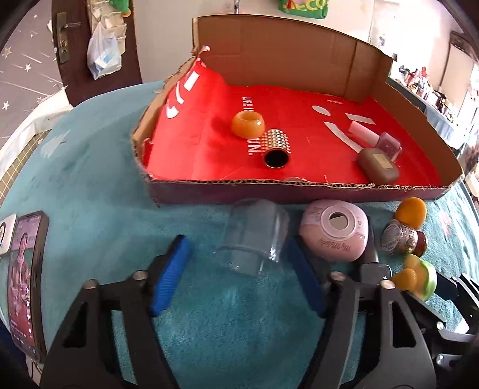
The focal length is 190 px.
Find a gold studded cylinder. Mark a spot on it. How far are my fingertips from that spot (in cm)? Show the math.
Where the fingertips would meet: pixel (237, 239), depth ≈ 13.1 cm
Gold studded cylinder: pixel (275, 143), depth ≈ 15.2 cm
Ahead = object depth - fingertip depth = 15.2 - 13.1 = 2.1 cm
Right of the fingertips ≈ 3.2 cm
Down from the fingertips ≈ -7.5 cm
Straight-line distance = sqrt(ahead^2 + right^2 + down^2) = sqrt(2.1^2 + 3.2^2 + (-7.5)^2) = 8.4 cm
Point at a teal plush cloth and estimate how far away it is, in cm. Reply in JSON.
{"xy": [230, 330], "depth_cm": 8.7}
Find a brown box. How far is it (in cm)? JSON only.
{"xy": [253, 49], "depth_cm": 24.2}
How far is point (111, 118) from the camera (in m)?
0.235
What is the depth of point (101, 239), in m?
0.115
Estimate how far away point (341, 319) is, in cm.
4.7
